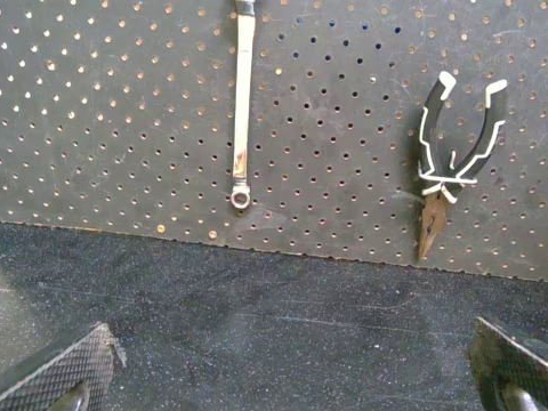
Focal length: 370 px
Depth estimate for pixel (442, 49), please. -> about 28.6 centimeters
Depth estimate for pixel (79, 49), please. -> about 31.2 centimeters
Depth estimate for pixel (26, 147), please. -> about 34.9 centimeters
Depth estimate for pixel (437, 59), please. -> about 28.9 centimeters
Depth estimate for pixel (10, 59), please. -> about 32.0 centimeters
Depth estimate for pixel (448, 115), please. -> about 30.4 centimeters
